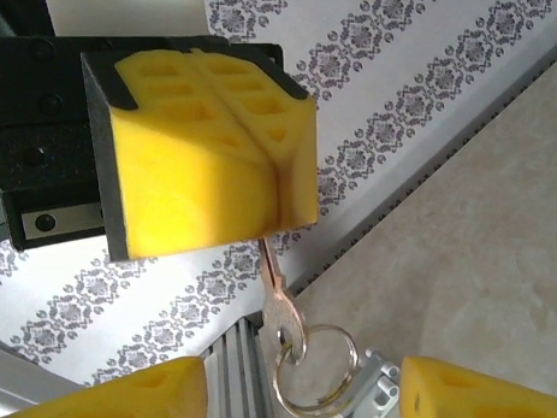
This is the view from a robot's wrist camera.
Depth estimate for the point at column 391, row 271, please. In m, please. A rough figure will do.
0.58m

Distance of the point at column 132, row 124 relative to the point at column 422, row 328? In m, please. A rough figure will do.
0.45m

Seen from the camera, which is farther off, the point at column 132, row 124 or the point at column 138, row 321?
the point at column 138, row 321

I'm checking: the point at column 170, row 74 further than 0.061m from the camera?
yes

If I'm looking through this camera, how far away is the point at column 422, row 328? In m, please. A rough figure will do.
0.48m

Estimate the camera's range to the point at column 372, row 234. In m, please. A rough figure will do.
0.68m

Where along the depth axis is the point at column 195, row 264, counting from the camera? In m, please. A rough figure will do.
0.74m

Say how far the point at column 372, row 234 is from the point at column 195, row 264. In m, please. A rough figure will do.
0.27m

